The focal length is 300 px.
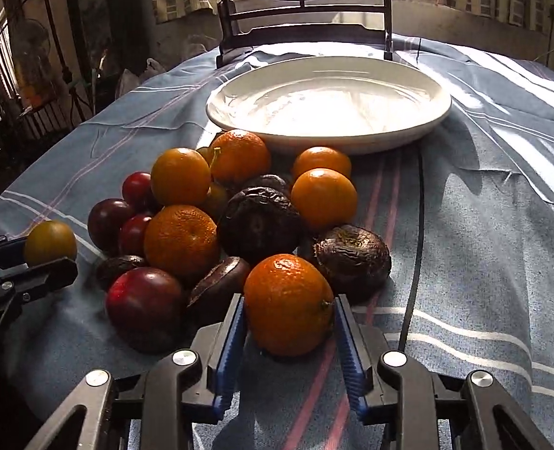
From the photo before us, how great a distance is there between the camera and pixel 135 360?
0.117m

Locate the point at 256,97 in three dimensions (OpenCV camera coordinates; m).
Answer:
(-0.026, -0.158, 0.344)

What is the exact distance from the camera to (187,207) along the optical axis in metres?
0.162

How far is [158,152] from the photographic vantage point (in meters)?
0.298

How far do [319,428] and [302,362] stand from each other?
0.033 metres

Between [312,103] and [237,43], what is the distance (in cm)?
39.1

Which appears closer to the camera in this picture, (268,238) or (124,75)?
(268,238)

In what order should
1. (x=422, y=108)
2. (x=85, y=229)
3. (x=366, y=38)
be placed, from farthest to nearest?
(x=366, y=38) → (x=422, y=108) → (x=85, y=229)

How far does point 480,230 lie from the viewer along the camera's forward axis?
0.496ft

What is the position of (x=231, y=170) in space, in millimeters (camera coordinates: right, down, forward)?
(-31, -37, 201)

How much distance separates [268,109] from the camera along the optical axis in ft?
1.052

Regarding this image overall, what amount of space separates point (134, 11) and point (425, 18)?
4.883ft

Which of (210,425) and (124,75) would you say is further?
(124,75)

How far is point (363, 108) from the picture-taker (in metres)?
0.291

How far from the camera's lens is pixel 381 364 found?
0.072 metres

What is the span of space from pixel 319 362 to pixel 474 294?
0.084 meters

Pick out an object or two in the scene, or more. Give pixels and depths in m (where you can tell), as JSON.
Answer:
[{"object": "orange", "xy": [288, 305], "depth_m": 0.106}, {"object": "thin black cable", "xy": [418, 237]}]

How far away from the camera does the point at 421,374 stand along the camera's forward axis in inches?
2.58
